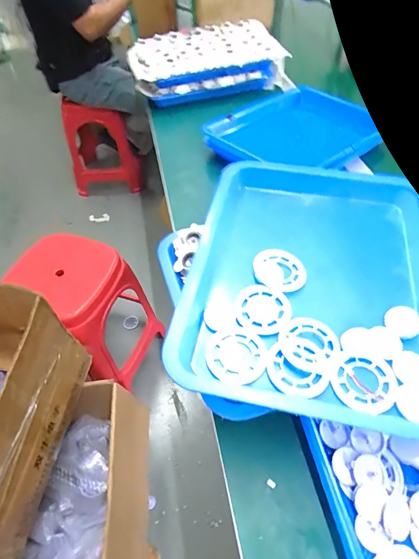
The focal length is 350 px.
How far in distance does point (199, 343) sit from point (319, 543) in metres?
0.206

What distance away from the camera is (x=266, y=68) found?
89.6 centimetres

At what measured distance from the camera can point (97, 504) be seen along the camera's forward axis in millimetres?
830

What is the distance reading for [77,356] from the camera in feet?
2.519

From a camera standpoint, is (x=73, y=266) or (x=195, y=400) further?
(x=195, y=400)

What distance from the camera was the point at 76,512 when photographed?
820 mm

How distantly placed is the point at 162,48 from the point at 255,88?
0.918 feet

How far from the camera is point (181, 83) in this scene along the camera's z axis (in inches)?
34.01

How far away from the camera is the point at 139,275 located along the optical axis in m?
1.802

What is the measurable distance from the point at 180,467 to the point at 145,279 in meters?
0.986

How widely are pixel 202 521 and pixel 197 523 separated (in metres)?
0.014

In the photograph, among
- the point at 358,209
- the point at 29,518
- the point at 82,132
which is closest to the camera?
the point at 358,209

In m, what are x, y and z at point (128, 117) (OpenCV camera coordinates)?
(-0.370, -0.737, 1.585)

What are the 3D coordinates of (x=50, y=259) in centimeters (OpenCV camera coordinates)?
(-43.0, -5.5, 94.4)

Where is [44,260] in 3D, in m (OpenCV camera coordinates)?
(-0.447, -0.051, 0.945)

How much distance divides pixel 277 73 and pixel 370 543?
1.036 metres

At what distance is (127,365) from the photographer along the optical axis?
1.120m

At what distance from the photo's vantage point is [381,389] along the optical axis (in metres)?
0.315

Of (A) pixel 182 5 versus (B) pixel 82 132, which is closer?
(A) pixel 182 5

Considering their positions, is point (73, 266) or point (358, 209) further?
point (73, 266)

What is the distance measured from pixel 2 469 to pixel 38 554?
41.1 centimetres

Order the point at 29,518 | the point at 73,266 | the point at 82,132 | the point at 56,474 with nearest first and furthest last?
the point at 29,518
the point at 56,474
the point at 73,266
the point at 82,132

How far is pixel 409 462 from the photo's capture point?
1.089 ft
